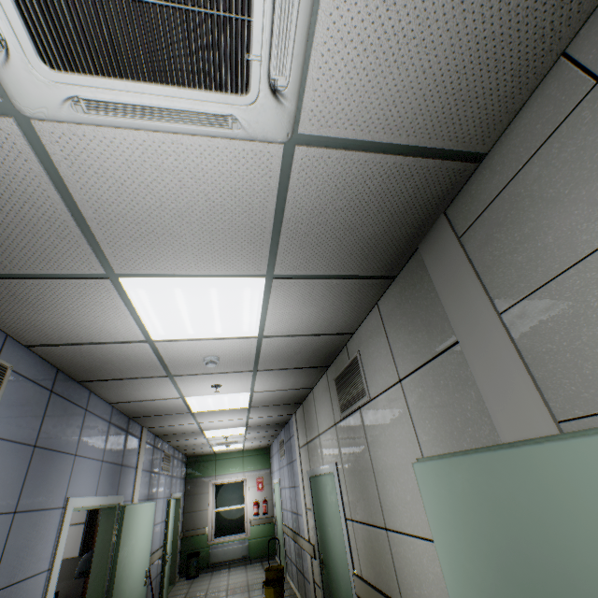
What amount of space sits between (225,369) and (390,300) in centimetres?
217

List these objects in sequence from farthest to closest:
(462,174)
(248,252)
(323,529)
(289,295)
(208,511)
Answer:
(208,511)
(323,529)
(289,295)
(248,252)
(462,174)

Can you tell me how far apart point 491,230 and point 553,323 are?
525 mm

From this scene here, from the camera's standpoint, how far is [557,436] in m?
1.08

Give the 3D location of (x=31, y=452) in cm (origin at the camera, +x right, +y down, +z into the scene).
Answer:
(-235, 135, 263)

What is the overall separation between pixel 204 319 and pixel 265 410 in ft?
12.8

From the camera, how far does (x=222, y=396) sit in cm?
461

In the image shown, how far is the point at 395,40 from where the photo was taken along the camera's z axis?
103cm

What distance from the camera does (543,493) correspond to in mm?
1066

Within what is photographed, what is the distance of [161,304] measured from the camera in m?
2.24

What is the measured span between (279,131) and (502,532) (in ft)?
6.06

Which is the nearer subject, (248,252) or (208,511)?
(248,252)

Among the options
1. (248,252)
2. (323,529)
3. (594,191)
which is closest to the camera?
(594,191)

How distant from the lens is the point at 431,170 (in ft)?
4.96

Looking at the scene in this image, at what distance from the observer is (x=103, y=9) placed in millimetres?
844

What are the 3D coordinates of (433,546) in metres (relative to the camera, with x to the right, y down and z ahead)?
(0.87, 1.61, 1.95)

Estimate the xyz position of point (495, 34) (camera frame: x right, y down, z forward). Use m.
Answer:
(0.69, -0.93, 1.05)

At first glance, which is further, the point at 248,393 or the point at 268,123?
the point at 248,393

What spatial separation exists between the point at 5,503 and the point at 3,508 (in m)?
0.04

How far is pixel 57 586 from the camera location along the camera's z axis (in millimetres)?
4395

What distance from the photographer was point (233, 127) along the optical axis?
117cm

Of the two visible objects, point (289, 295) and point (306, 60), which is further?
point (289, 295)

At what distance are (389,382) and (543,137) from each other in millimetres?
1865
